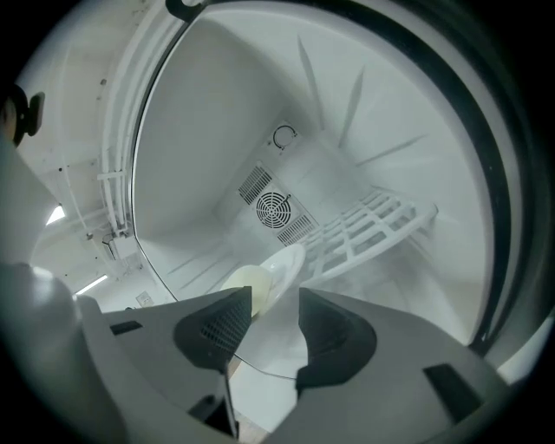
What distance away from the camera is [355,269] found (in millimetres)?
255

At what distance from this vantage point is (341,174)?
0.684 feet

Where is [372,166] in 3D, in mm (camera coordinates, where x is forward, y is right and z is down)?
(120, 110, -65)

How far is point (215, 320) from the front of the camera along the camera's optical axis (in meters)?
0.06

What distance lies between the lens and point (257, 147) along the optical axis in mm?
250

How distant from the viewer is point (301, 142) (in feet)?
0.71

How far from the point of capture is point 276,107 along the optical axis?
18.5cm

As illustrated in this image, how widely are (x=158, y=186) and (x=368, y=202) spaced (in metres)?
0.31

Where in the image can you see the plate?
[283, 264]

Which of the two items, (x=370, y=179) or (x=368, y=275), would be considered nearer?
(x=370, y=179)

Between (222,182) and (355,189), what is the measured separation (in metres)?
0.28

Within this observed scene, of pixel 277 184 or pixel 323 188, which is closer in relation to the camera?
pixel 323 188

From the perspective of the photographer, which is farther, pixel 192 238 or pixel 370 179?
pixel 192 238

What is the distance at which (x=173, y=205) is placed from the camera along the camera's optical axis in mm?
221

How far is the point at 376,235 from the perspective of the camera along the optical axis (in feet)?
0.30

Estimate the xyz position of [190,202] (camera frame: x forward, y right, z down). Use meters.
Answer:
(0.258, -0.186, -0.048)

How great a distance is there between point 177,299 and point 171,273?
0.177 feet

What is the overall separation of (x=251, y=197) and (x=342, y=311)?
0.28 metres
